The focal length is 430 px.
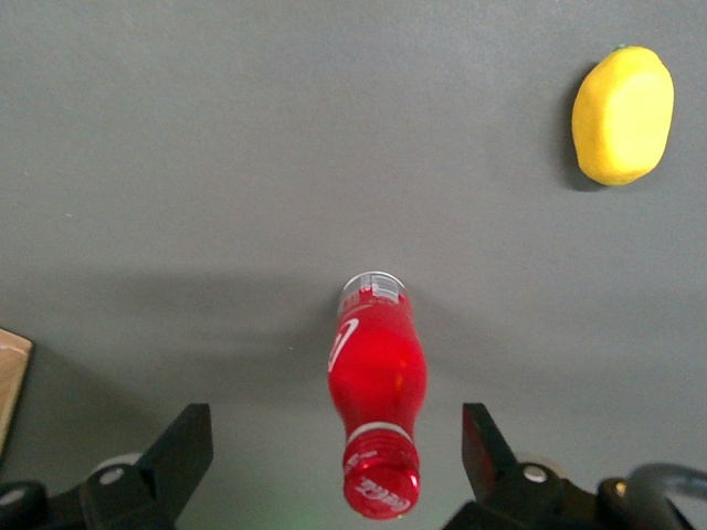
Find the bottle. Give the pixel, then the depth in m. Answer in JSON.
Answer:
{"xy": [377, 371], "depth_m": 0.184}

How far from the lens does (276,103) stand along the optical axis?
287 millimetres

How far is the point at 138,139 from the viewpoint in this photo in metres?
0.292

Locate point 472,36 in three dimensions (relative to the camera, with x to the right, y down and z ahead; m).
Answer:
(0.075, -0.151, 0.278)

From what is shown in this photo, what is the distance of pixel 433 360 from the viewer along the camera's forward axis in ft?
1.112

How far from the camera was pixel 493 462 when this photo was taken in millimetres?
102

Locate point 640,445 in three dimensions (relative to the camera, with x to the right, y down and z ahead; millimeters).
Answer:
(243, 155, 363)

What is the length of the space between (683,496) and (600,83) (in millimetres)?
359

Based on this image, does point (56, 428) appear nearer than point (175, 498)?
No

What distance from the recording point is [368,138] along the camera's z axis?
29.4cm

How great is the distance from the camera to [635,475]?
36.5 centimetres

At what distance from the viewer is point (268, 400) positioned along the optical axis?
1.136 ft

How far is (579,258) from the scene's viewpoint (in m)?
0.319

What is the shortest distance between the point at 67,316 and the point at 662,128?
1.422 feet

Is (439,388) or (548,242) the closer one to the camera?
(548,242)

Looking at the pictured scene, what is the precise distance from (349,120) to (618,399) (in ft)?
1.022

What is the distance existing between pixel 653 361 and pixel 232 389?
342 millimetres

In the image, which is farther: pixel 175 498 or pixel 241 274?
pixel 241 274
